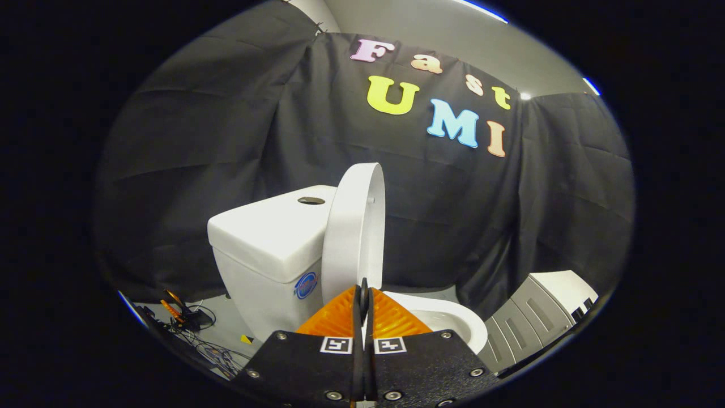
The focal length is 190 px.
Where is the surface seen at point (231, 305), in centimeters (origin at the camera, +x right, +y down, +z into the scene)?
(-72.3, 57.2, 65.3)

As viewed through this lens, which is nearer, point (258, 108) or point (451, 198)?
point (258, 108)

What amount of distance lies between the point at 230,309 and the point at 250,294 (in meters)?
0.85

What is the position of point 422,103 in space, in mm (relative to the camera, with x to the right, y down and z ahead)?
(338, -770, 931)

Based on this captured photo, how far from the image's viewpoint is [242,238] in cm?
15.4

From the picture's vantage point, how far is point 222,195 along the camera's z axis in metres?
0.71

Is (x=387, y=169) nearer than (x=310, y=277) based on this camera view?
No

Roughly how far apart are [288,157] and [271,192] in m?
0.25

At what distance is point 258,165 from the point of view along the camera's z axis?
0.87 m

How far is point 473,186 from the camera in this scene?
1.00m

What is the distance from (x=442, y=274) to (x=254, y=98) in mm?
1709

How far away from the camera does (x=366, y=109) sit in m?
0.93

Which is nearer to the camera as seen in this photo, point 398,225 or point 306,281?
point 306,281

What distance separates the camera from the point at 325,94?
0.88 m

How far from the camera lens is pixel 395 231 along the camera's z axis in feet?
3.44

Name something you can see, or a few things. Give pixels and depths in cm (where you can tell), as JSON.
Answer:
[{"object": "dark flush button", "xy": [311, 200]}, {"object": "white tank", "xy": [266, 238], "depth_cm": 16.2}, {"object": "open bowl", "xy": [453, 320], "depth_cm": 44.3}]

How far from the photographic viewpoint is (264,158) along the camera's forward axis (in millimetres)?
902

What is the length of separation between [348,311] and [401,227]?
96.3cm
